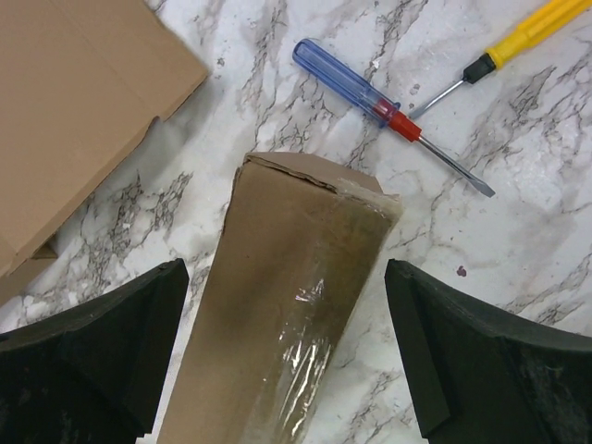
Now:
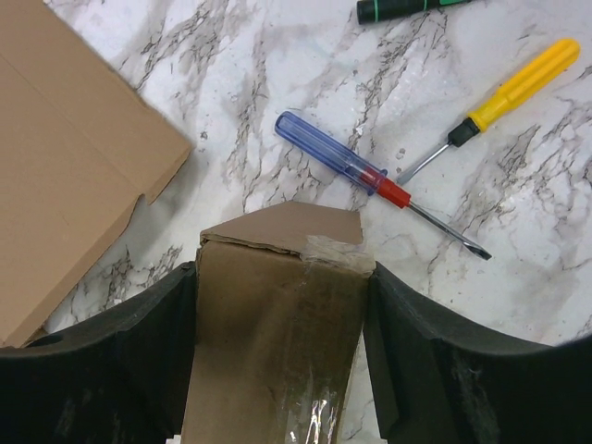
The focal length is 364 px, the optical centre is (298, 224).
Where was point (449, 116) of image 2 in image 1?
[466, 53]
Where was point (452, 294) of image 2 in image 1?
[453, 232]
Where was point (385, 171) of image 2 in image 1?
[398, 104]
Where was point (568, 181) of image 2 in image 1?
[577, 125]
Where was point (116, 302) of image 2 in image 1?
[123, 227]
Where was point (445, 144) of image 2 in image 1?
[460, 80]
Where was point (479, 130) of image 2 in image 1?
[495, 67]
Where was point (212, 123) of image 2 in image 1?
[229, 49]
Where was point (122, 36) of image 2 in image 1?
out of view
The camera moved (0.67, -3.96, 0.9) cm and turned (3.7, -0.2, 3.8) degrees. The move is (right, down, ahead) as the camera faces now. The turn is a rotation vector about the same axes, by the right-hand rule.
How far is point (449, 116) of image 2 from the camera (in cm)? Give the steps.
In image 1: (466, 53)
Lens distortion: small
Corrected for the turn = (466, 53) rotated by (-3.7, 0.2, -3.8) degrees = (452, 70)
Shift in y = 70 - 116 = -46 px
Pixels from centre = 70 - 224 = -154 px
Depth = (focal length * move down - pixels from centre * move ahead) / shift = (364 * (-3.96) - (-154) * 0.9) / (-46) = (-1441.44 - (-138.6)) / (-46) = -1302.84 / (-46) = 28.3 cm
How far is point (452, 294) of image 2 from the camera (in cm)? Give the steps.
In image 1: (453, 232)
Lens distortion: small
Corrected for the turn = (453, 232) rotated by (-3.7, 0.2, -3.8) degrees = (456, 245)
Shift in y = 245 - 294 = -49 px
Pixels from centre = 245 - 224 = 21 px
Depth = (focal length * move down - pixels from centre * move ahead) / shift = (364 * (-3.96) - 21 * 0.9) / (-49) = (-1441.44 - 18.9) / (-49) = -1460.34 / (-49) = 29.8 cm
